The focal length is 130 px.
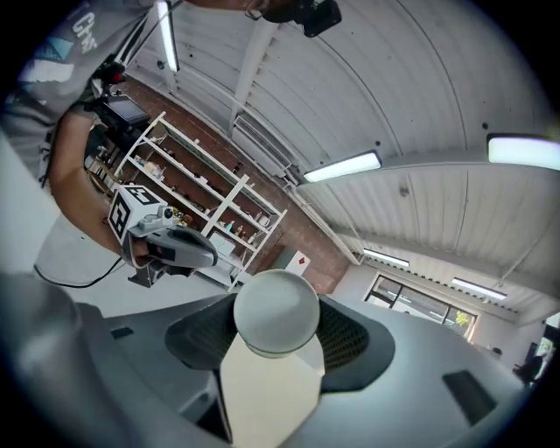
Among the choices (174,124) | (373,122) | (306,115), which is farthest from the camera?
(174,124)

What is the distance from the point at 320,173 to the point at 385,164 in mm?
896

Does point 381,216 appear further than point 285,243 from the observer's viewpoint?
No

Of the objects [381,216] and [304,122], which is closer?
[304,122]

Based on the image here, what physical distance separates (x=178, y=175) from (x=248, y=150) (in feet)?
5.061

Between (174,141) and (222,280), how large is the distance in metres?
3.111

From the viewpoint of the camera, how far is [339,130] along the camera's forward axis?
1.400 m

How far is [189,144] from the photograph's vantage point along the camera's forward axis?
1.950 metres

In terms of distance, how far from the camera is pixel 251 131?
2061 millimetres

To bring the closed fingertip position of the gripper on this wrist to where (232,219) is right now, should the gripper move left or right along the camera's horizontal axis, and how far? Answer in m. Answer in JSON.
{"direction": "left", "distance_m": 0.948}

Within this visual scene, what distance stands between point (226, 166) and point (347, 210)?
2.999 m

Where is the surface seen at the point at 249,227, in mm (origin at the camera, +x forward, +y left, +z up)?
(2957, 603, 26)

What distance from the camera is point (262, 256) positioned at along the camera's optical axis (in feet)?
10.762

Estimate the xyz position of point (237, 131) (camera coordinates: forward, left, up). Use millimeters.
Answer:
(2091, 723, 1799)

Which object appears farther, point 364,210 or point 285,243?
point 285,243

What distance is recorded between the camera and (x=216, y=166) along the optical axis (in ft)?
7.395

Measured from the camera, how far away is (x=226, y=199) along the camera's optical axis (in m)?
2.182

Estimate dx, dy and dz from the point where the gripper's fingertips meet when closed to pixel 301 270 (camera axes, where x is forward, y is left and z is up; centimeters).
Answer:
(308.9, -63.3, -101.5)

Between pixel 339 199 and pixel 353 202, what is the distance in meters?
0.361

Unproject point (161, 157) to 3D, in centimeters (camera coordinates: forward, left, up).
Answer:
(198.2, 233.2, 144.7)

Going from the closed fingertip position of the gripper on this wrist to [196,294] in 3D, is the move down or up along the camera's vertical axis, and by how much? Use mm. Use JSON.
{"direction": "down", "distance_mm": 1020}

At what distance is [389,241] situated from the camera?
2.510m

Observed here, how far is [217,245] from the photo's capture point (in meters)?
2.272

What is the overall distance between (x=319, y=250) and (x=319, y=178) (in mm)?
2633

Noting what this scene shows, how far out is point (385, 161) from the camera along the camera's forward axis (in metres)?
1.277

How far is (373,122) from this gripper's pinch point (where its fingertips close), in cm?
185.9

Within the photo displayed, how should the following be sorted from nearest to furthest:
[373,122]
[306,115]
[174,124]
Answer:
[373,122] → [306,115] → [174,124]
